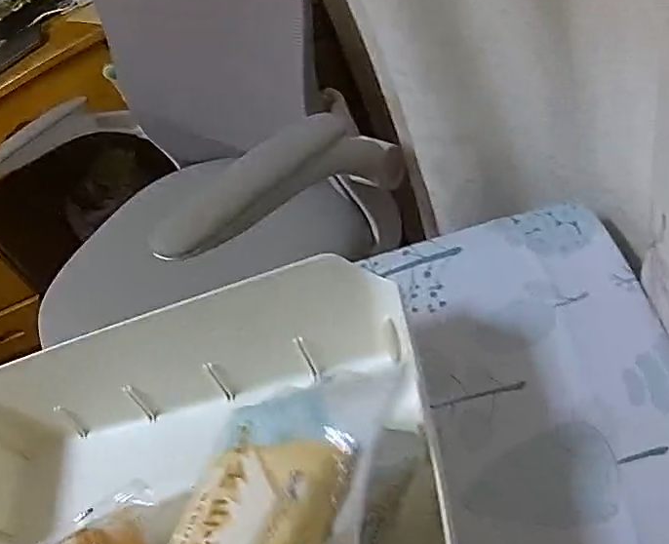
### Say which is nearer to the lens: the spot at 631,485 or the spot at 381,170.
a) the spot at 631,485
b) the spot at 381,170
a

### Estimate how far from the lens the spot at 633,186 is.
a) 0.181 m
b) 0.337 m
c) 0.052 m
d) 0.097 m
b

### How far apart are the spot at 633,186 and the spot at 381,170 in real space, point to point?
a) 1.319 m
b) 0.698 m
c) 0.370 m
c

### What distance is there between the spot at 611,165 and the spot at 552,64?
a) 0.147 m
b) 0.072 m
b

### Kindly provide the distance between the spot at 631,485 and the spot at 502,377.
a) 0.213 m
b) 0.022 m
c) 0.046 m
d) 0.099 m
d

